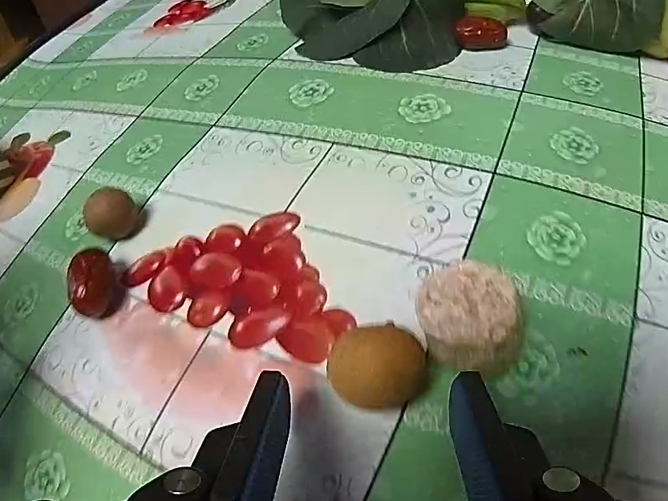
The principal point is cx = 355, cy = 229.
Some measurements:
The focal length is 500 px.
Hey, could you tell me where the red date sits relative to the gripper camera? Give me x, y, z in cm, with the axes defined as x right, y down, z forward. (-9.6, 0.8, 15.8)
